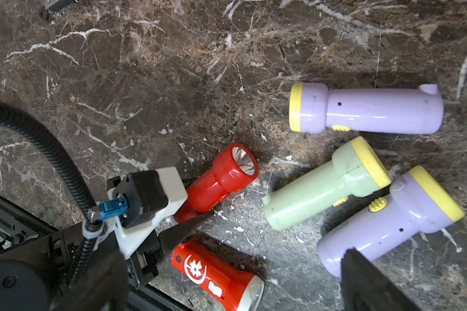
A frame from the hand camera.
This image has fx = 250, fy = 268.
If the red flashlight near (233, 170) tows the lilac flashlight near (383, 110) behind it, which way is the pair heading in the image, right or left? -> left
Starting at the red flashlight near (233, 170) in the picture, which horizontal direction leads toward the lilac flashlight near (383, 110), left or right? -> right
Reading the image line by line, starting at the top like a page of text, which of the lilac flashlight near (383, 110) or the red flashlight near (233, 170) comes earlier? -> the lilac flashlight
